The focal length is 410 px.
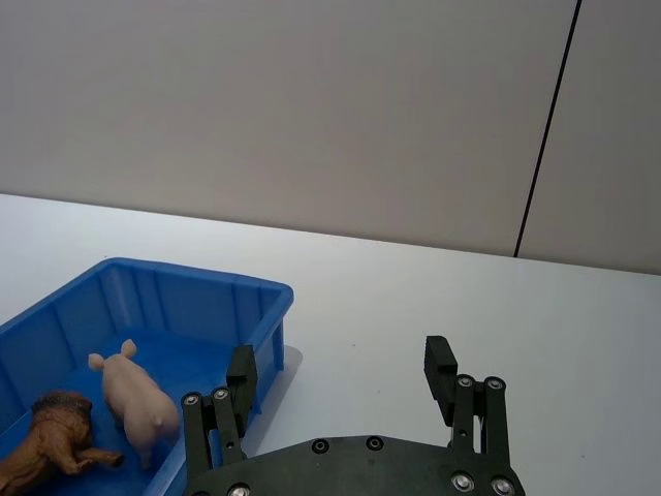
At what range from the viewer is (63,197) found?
0.670 metres

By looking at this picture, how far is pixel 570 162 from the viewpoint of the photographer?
45.0 cm

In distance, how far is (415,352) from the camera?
0.360 metres

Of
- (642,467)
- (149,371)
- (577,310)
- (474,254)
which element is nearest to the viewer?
(642,467)

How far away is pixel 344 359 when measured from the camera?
353 mm

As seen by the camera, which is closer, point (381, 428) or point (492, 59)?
point (381, 428)

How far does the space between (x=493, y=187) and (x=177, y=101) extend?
420 mm

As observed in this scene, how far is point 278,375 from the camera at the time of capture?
1.100 ft

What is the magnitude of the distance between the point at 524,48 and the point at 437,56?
86mm

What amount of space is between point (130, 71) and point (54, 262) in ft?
0.870

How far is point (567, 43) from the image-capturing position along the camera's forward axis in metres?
0.407

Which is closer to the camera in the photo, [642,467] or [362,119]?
[642,467]

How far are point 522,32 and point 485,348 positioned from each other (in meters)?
0.316

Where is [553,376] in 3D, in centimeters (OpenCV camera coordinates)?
(18.5, 10.6, 33.4)

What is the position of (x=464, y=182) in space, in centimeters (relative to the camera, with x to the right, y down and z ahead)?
(16.3, -8.0, 49.2)

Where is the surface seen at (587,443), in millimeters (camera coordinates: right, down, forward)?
(179, 136, 280)

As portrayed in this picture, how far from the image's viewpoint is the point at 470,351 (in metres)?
0.361

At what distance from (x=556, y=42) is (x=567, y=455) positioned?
14.83 inches

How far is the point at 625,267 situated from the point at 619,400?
236mm

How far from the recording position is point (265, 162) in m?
0.549

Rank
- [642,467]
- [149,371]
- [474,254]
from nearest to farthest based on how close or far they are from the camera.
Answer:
1. [642,467]
2. [149,371]
3. [474,254]

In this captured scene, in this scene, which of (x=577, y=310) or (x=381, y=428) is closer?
(x=381, y=428)

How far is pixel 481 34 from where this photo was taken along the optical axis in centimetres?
41.8
